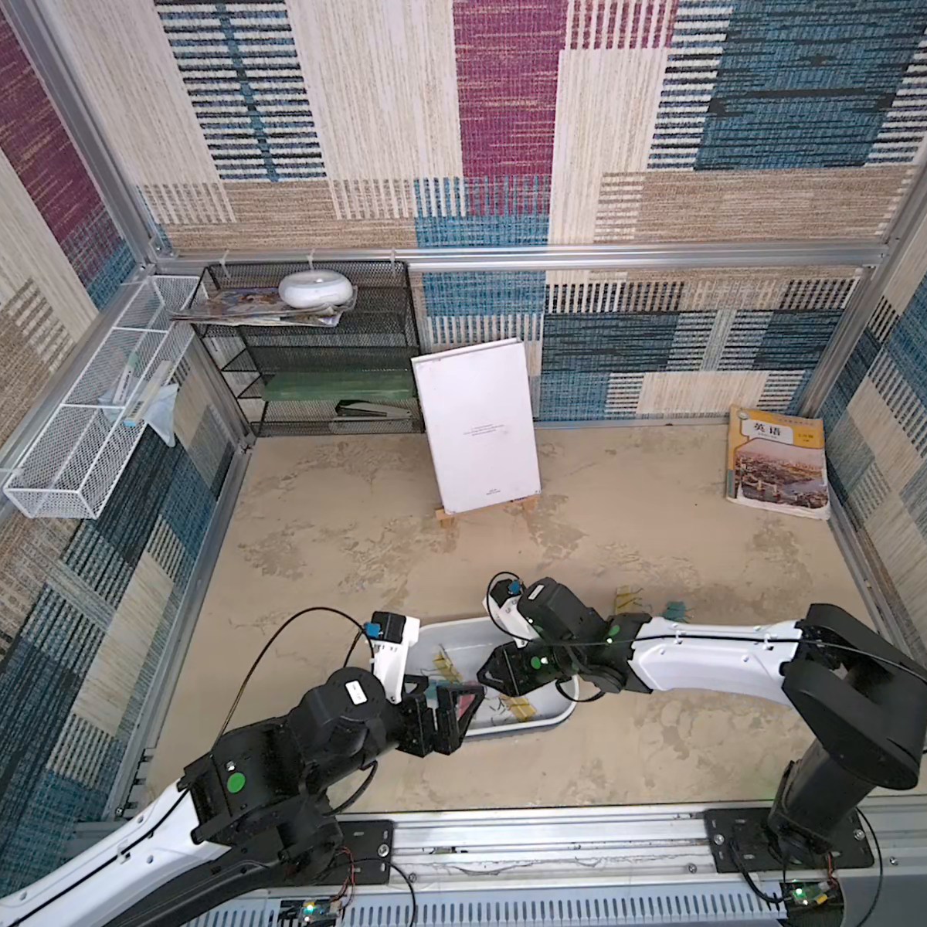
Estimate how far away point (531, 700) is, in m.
0.855
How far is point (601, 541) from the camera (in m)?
1.053
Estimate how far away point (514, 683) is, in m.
0.736
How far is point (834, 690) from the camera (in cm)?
46.0
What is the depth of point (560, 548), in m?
1.039
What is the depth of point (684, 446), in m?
1.198
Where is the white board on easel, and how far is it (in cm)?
(483, 440), 95.9 cm
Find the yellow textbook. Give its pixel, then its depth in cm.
(776, 461), 114.8 cm
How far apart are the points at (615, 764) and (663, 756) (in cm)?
6.9
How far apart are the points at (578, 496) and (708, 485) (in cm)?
25.3
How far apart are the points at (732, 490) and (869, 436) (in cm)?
25.2
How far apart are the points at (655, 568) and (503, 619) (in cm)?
35.1
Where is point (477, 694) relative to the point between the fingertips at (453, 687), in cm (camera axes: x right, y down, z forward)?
3.1, -0.8, -4.4
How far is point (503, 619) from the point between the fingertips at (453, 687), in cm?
12.1
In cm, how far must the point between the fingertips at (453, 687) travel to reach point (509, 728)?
12.8
